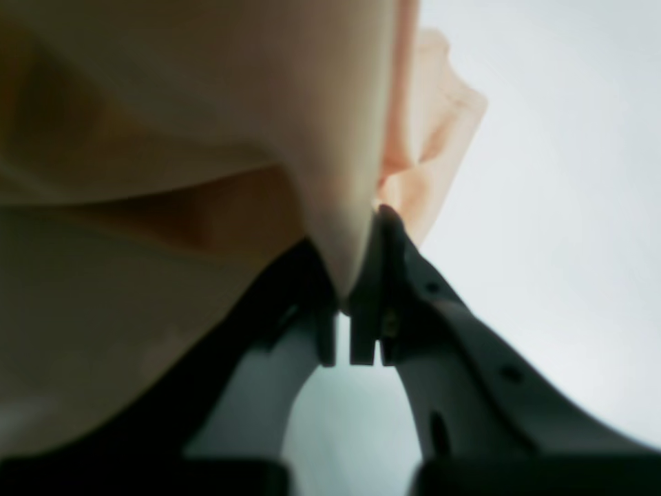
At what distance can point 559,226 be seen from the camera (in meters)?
0.195

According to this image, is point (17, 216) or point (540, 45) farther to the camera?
point (540, 45)

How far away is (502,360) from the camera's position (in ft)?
0.205

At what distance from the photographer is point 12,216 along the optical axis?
0.172 m

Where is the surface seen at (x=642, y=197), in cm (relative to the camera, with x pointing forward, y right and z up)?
(20.8, 18.5, 3.0)

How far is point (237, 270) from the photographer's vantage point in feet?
0.526

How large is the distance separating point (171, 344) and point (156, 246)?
0.136 feet

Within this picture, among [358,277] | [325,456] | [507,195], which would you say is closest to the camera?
[358,277]

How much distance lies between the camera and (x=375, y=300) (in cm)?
9.6

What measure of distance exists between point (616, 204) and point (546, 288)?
3.12 inches

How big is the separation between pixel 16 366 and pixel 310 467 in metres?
0.118

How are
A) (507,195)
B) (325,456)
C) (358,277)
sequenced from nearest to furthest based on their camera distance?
(358,277)
(325,456)
(507,195)

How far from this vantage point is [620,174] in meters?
0.215

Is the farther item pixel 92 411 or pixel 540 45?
pixel 540 45

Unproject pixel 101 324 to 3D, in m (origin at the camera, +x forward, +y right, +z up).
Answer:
(0.156, -0.092, -0.031)

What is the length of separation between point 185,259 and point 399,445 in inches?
4.52

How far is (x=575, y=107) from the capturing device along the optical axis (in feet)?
0.781

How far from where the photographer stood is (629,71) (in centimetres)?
25.9

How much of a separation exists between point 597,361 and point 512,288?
0.048 m

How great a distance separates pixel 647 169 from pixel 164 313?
282 mm

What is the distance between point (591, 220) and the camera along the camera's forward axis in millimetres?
198

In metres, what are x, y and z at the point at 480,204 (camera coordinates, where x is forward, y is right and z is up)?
(0.199, 0.082, 0.023)
